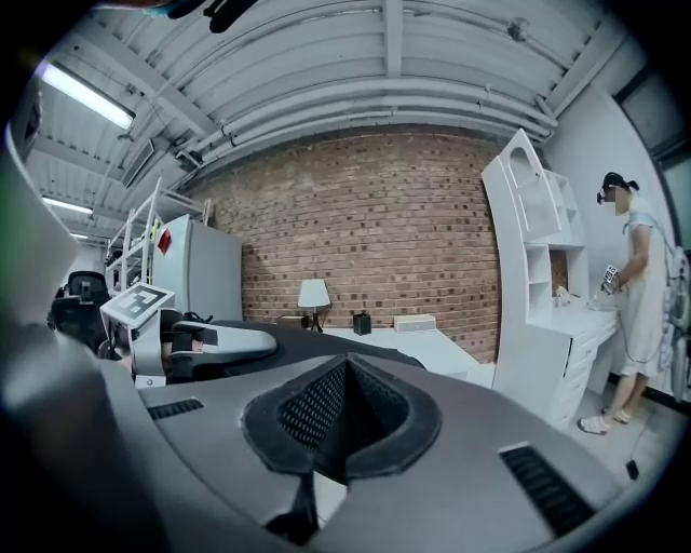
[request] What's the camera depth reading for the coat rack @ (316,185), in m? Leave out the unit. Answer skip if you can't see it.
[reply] skip
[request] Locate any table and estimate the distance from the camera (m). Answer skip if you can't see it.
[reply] (432,349), 0.681 m
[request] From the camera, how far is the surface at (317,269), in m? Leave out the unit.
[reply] 1.231
